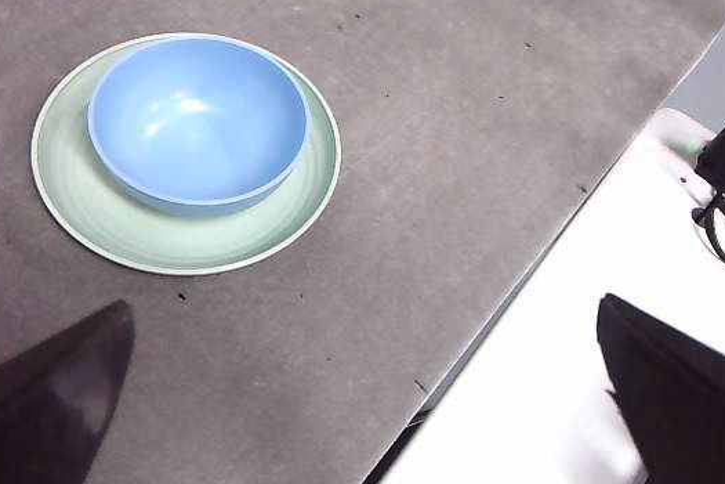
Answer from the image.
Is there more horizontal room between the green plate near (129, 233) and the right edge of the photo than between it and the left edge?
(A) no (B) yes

B

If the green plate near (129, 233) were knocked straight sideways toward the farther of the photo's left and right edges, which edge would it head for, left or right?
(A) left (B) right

B

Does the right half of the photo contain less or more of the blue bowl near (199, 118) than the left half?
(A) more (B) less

B

